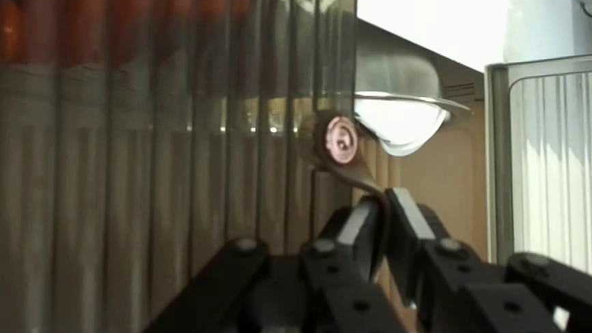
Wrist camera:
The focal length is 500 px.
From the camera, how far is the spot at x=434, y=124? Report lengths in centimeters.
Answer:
around 29.5 centimeters
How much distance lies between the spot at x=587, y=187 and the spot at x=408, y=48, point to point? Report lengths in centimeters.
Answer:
around 14.0 centimeters
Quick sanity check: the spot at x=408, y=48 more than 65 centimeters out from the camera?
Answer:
no
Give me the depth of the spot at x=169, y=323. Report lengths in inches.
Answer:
around 3.9 inches
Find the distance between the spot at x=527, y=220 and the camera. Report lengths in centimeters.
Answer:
around 31.5 centimeters
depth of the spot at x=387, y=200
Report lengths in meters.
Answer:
around 0.167 meters
